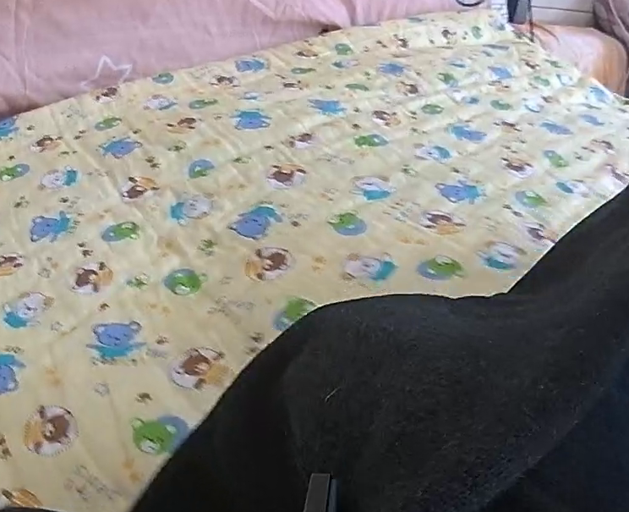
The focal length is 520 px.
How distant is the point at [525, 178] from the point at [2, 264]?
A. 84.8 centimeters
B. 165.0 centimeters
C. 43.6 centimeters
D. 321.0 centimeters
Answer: C.
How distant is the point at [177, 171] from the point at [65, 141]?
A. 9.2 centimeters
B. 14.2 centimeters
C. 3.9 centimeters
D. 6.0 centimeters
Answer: B.
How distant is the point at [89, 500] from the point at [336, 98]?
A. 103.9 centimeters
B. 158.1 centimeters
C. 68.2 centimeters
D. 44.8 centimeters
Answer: D.
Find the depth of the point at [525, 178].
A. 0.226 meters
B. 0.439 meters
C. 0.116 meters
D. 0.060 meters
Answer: B.
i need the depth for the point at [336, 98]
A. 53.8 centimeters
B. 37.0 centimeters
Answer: A.
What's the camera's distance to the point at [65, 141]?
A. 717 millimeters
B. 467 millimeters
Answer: B.
